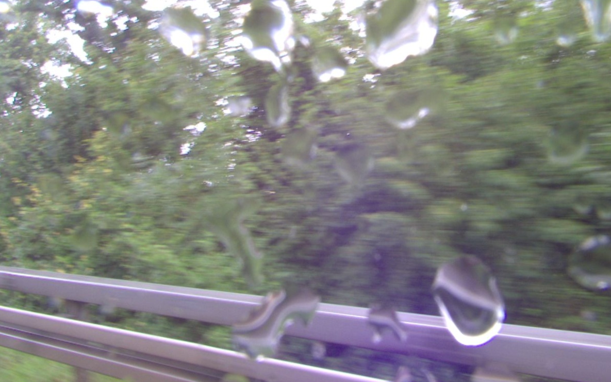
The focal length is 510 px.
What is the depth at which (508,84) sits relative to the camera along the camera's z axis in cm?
487

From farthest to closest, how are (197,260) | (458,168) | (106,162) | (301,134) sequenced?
(106,162) → (301,134) → (197,260) → (458,168)

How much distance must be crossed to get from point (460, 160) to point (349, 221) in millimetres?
1346

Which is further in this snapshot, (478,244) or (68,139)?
(68,139)

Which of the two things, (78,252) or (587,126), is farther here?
(78,252)

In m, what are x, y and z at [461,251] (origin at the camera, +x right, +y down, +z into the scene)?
(1.49, 0.55, 4.68)

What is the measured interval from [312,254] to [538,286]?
2.90m

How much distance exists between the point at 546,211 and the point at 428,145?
1.23m

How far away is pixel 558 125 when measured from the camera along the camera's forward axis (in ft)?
17.9

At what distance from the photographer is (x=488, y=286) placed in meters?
4.20

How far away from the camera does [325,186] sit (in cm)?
578

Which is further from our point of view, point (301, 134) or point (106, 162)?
point (106, 162)

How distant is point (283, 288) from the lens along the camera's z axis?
5.53 m

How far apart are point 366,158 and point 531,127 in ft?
6.11

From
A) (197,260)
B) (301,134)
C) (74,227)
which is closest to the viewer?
(197,260)

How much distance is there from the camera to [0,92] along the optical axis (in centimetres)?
988

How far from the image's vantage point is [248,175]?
6.36m

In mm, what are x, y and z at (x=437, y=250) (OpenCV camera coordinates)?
(1106, 474, 4114)

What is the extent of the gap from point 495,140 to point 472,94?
1.27 meters

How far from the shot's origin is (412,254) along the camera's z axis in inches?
186

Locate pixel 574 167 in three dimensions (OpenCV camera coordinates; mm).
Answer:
(2330, -200, 4162)

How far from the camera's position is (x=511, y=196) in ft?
15.3

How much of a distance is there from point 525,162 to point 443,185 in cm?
147
